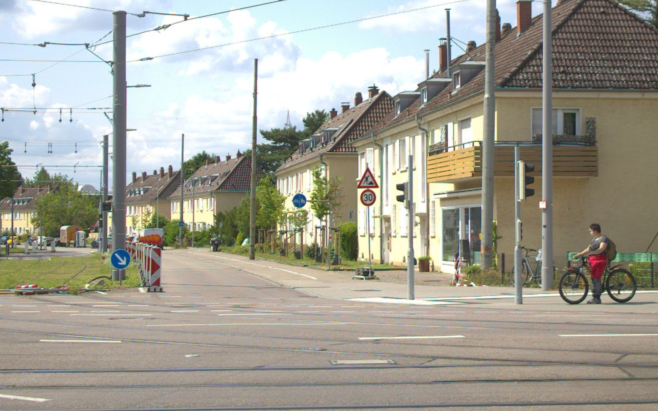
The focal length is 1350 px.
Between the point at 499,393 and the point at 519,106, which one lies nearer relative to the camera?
the point at 499,393

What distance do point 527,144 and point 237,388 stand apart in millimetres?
32828

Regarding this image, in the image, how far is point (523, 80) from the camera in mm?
45248

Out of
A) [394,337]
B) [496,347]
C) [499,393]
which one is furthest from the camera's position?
[394,337]

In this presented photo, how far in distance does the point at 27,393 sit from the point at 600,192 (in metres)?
35.7

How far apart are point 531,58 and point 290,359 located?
34.2m

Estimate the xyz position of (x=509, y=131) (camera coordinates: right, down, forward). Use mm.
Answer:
(6033, -2436, 45003)

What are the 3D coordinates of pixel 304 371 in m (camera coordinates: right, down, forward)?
(-0.25, 1.69, 13.78)

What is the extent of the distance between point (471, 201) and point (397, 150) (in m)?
14.7

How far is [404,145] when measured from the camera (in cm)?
6256

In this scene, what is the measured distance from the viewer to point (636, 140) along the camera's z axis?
45574 mm

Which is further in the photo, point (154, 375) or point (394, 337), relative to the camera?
point (394, 337)

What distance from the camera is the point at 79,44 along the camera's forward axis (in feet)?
97.2

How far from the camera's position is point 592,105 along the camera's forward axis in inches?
1787

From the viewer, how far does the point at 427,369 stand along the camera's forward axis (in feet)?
45.6

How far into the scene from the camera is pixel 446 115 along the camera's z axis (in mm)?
53243

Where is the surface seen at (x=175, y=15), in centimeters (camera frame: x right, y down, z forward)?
(-289, -355, 2541)

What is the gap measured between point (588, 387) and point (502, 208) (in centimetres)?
2794

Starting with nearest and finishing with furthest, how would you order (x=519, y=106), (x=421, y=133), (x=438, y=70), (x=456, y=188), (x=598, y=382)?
(x=598, y=382) → (x=519, y=106) → (x=456, y=188) → (x=421, y=133) → (x=438, y=70)

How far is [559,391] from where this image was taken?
11.7 m

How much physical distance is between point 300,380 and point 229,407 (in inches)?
81.1

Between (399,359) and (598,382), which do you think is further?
(399,359)

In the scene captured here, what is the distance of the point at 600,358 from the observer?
1493cm
